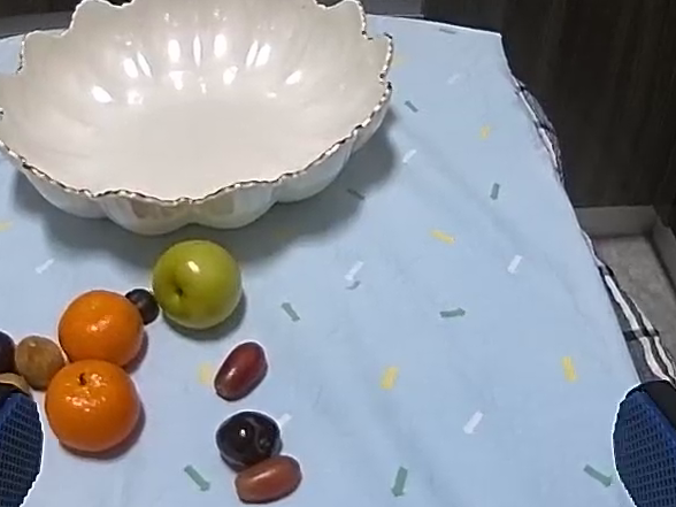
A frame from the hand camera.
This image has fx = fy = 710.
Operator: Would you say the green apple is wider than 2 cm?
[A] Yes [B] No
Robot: A
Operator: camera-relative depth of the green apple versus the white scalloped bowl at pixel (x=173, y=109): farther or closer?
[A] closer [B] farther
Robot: A
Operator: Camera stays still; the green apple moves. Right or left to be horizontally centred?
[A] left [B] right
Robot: B
